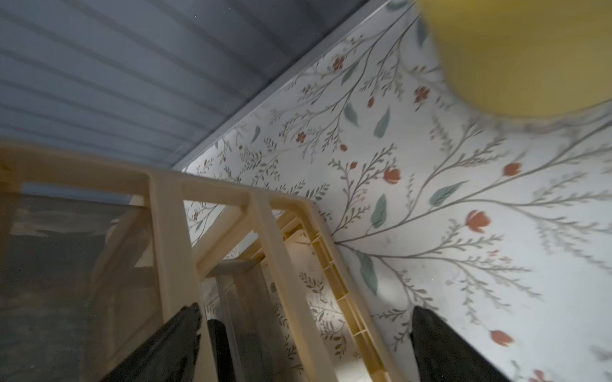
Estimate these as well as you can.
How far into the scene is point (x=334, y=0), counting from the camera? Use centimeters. approx. 29.4 centimeters
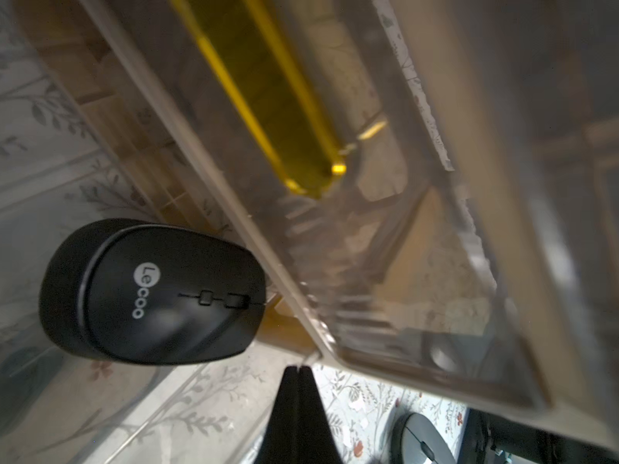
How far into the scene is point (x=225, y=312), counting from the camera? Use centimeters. approx. 12.0 centimeters
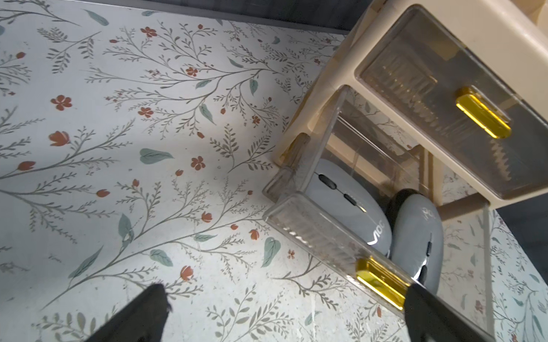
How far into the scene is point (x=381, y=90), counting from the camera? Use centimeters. approx. 20.3 centimeters
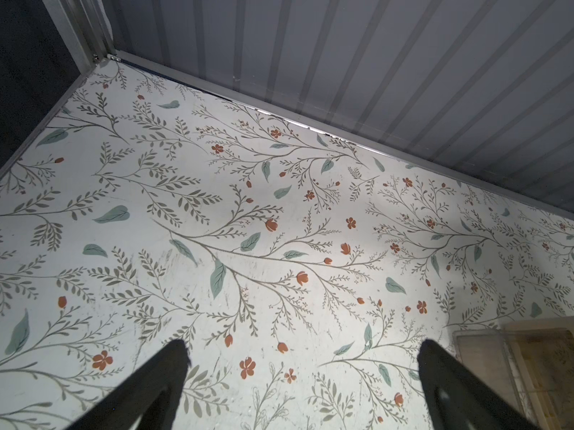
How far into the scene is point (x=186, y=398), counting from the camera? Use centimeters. approx. 22.5 centimeters
